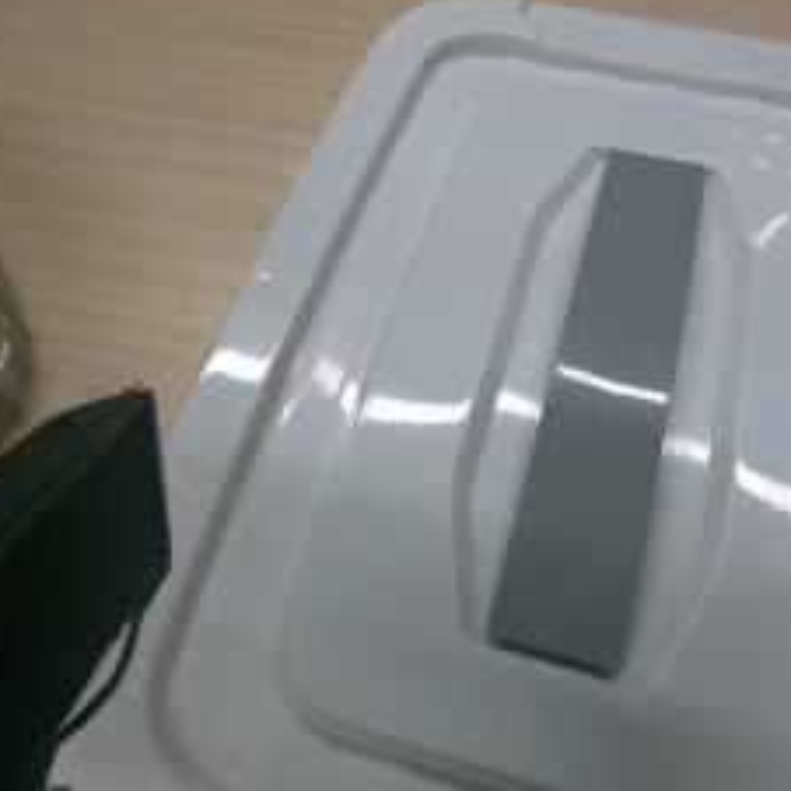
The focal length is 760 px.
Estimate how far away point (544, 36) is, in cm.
21.7
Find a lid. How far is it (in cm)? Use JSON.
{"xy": [642, 236], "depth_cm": 18.0}
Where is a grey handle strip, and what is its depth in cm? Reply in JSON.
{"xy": [579, 537], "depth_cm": 14.3}
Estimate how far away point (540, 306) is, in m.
0.172
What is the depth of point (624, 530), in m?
0.144
